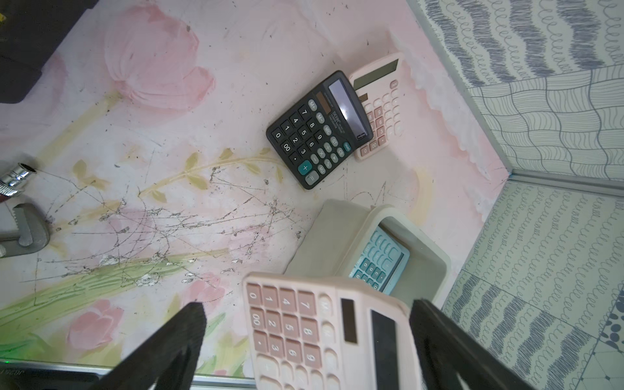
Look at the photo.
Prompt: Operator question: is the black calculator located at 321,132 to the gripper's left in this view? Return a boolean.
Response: false

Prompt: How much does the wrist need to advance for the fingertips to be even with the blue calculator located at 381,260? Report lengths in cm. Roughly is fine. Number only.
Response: 22

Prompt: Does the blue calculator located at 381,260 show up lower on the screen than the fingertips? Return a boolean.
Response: false

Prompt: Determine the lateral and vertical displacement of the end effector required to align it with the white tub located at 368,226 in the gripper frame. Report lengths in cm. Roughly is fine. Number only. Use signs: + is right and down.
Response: (+7, +7)

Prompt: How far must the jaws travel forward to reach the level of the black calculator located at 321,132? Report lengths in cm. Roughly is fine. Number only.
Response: 29

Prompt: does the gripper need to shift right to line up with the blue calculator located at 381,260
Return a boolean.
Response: true

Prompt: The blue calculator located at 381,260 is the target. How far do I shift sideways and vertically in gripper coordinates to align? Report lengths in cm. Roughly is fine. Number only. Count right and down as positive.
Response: (+12, +18)

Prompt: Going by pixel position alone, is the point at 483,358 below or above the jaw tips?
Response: below

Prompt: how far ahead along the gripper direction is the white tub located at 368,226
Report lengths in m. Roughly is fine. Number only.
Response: 0.15

